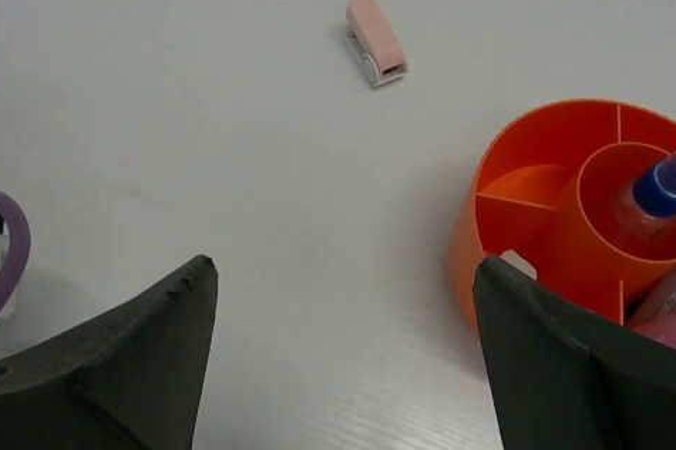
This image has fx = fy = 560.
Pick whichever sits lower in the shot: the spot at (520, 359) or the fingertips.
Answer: The spot at (520, 359).
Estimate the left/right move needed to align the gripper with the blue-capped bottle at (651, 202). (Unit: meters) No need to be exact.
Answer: Right 0.14 m.
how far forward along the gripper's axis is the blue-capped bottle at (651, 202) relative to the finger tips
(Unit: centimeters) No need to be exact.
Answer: Approx. 8 cm.
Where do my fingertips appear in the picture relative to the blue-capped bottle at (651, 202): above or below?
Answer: Below.
